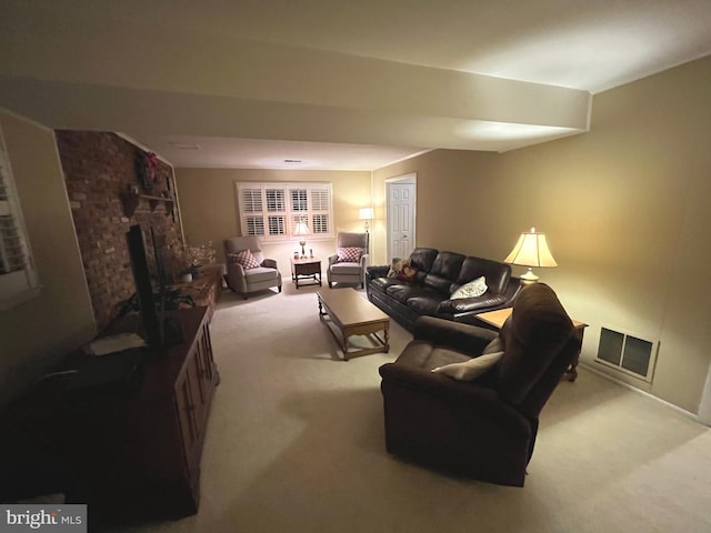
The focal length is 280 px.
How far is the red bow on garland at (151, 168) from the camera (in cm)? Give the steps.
Endpoints: (151, 152), (151, 181)
Actual span ≈ 38.1 cm
Span in the image = 181 − 152 = 29 px
Depth = focal length × actual span ÷ span in the image = 280 × 38.1 ÷ 29 = 367.9 cm
